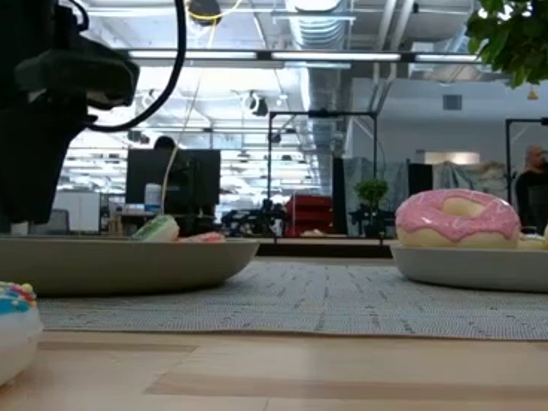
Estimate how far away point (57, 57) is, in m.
0.257
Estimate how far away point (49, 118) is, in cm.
29.6
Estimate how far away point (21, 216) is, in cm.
33.9
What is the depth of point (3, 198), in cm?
33.0
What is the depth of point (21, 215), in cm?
33.9
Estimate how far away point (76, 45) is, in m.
0.333
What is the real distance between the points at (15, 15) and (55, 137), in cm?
7.8
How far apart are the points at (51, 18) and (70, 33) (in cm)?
1.5
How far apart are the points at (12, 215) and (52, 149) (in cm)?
6.0
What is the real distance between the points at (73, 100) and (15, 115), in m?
0.036
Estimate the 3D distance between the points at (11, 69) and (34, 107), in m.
0.027
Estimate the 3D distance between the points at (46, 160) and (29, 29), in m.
0.083
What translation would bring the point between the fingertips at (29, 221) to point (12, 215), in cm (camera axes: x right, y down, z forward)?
-1.4, -0.4, 0.4
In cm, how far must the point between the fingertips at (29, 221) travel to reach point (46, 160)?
4.8
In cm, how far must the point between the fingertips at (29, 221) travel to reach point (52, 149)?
5.4
